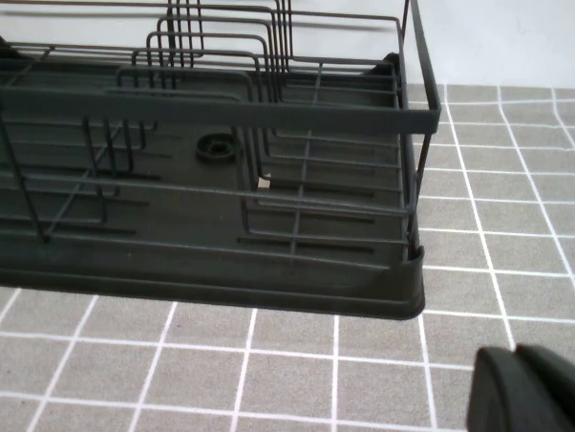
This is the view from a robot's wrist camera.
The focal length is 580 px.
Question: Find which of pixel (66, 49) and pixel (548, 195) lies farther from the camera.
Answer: pixel (66, 49)

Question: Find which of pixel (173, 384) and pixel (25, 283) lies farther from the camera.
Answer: pixel (25, 283)

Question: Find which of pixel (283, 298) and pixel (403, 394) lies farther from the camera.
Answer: pixel (283, 298)

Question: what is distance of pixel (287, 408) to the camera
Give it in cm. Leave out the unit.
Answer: 28.9

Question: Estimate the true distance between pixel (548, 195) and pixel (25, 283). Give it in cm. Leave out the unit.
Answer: 38.6

